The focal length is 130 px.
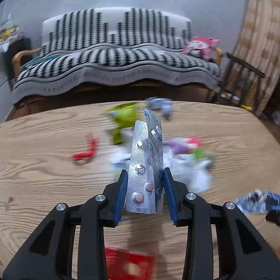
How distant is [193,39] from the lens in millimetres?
919

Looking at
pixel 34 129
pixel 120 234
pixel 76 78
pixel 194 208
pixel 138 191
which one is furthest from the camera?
pixel 76 78

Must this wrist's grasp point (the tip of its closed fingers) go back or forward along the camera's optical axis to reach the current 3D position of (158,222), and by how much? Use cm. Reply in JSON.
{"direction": "forward", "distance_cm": 3.9}

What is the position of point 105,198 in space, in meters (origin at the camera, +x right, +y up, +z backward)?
(-0.021, -0.035, -0.071)

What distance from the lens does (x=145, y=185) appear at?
108mm

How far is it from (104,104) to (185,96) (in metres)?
0.81

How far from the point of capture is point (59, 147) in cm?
24.6

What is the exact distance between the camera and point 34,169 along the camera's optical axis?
202 mm

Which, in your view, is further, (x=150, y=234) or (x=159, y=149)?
(x=150, y=234)

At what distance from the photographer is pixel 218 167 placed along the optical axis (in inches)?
9.57

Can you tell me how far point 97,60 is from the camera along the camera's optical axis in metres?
0.66

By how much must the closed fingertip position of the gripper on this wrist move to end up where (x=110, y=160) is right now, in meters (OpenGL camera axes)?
(-0.059, -0.004, -0.109)

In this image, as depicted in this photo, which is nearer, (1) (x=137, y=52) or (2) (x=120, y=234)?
(2) (x=120, y=234)

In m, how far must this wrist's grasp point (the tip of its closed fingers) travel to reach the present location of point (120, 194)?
0.05

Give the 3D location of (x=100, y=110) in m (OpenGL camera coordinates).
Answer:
(-0.108, 0.080, -0.341)

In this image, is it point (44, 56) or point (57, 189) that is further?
point (44, 56)

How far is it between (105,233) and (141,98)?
33.69 inches

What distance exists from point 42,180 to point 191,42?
1.39 m

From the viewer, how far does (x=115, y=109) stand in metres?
0.27

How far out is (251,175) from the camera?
22.9cm

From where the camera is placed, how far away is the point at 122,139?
266 millimetres

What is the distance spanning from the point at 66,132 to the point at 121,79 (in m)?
0.60

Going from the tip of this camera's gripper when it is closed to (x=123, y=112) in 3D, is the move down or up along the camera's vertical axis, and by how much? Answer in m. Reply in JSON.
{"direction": "up", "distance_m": 0.088}

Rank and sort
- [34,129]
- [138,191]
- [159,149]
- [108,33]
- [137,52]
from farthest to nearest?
[108,33] > [137,52] > [34,129] > [159,149] > [138,191]

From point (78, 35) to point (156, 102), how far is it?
1.16 metres

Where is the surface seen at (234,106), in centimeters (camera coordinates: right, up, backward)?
(76.6, 27.9, -85.3)

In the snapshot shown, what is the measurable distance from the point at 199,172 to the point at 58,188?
0.765 feet
